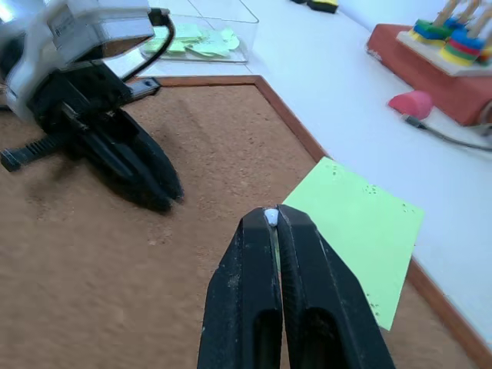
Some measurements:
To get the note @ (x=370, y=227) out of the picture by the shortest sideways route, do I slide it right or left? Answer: Right.
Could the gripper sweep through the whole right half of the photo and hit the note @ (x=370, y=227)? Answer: Yes.
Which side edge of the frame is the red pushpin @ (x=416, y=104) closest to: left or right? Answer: Right.
